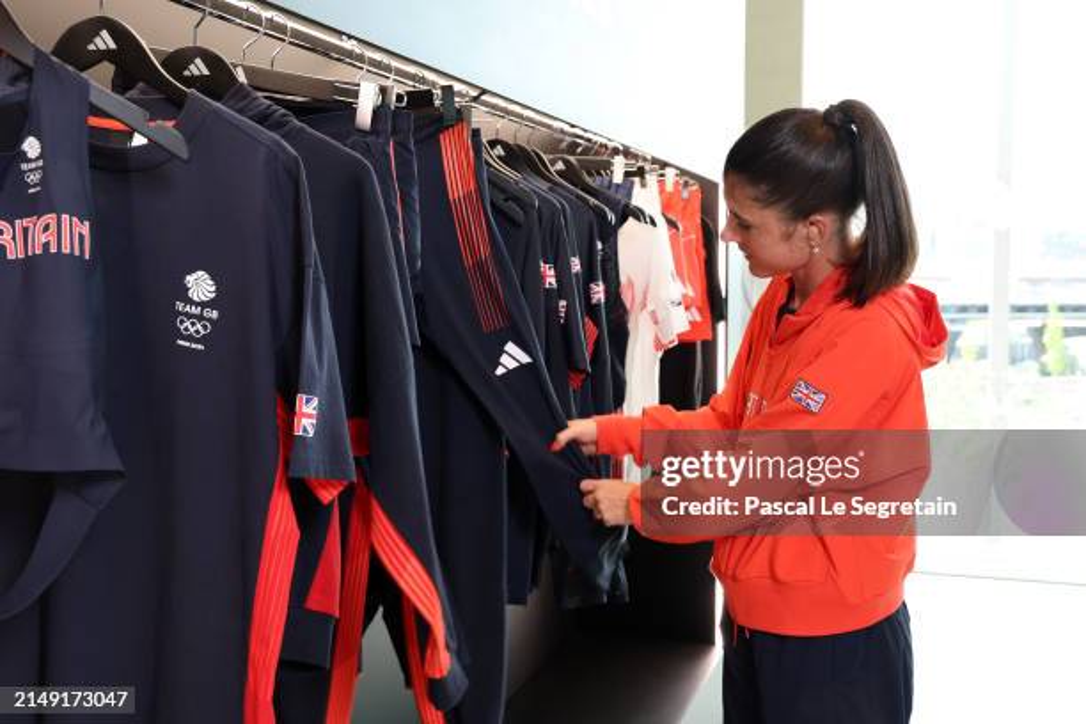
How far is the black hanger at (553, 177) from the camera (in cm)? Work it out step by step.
Edges: (527, 160), (615, 216)
True size: about 24.7 cm
Size in the image = sqrt((615 - 527)^2 + (216 - 160)^2) = 104 px
Focal length: about 900 px
Distance from the camera = focal length * true size / size in the image = 900 * 24.7 / 104 = 213.8 cm
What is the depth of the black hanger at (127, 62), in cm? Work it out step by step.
Edges: (67, 28), (189, 95)
True size: about 17.1 cm
Size in the image = sqrt((189 - 67)^2 + (95 - 28)^2) = 139 px
Distance from the camera = focal length * true size / size in the image = 900 * 17.1 / 139 = 110.7 cm
